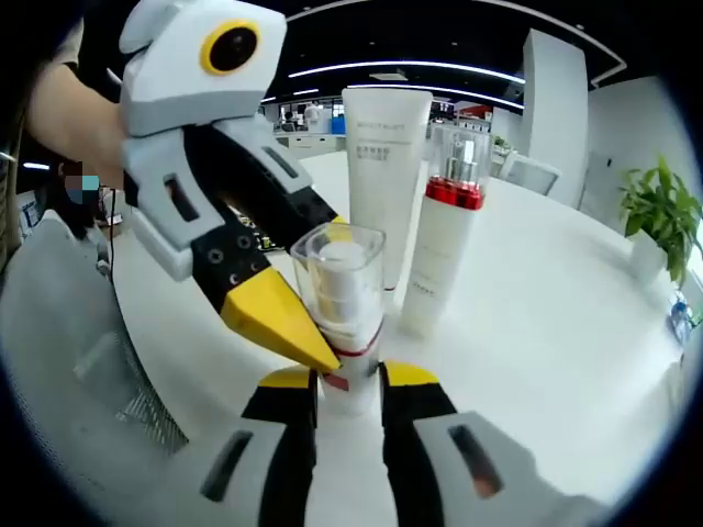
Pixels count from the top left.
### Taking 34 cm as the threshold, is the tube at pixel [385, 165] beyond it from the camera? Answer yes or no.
no

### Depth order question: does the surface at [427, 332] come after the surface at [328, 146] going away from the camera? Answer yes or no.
no

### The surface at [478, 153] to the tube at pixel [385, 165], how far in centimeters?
The distance of the surface at [478, 153] from the tube at pixel [385, 165] is about 6.3 cm.

